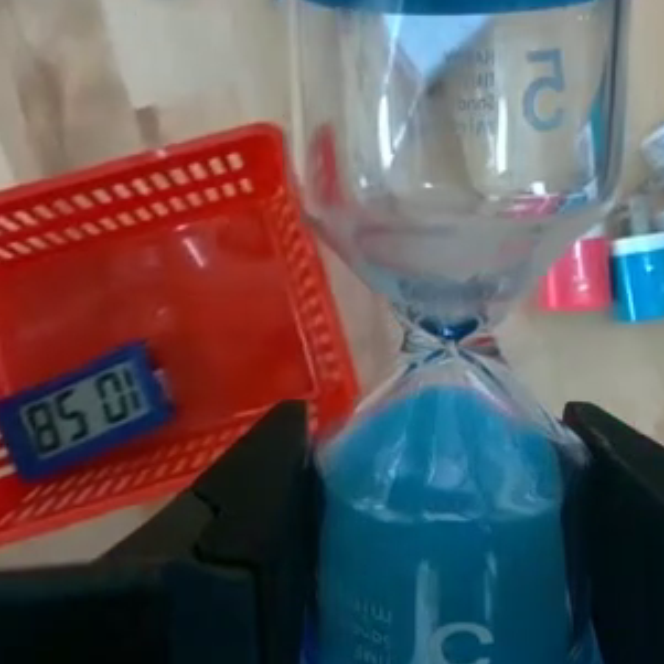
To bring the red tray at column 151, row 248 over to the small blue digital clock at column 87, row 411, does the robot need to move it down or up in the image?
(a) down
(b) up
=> a
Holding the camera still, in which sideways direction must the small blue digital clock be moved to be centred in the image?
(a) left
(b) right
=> b
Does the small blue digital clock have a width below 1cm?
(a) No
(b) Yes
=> a
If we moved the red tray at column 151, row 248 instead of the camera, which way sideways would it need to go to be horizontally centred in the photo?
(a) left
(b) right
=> b
